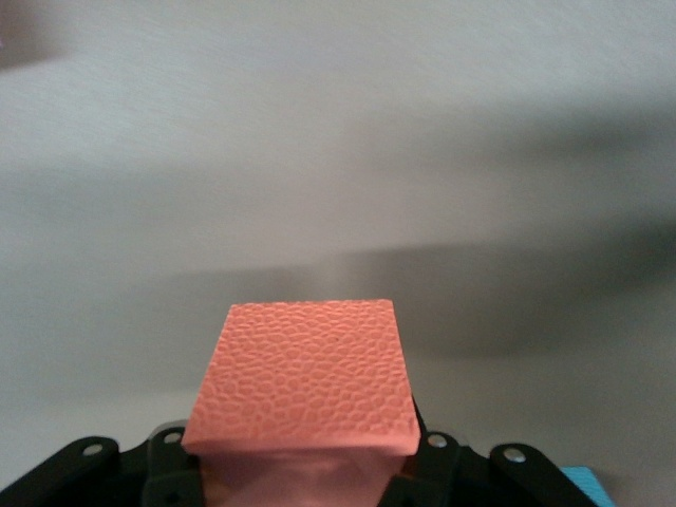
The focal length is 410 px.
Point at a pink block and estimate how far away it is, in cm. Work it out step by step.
Pixel: (303, 419)
Opposite edges: (195, 403), (412, 403)
Size in pixels = 412 - 195 = 217 px
Real size ≈ 5.9 cm
Distance from the camera = focal length × real size / size in pixels = 410 × 5.9 / 217 = 11.1 cm
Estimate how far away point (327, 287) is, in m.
0.24
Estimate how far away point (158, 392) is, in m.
0.27
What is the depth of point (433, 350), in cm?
25.5
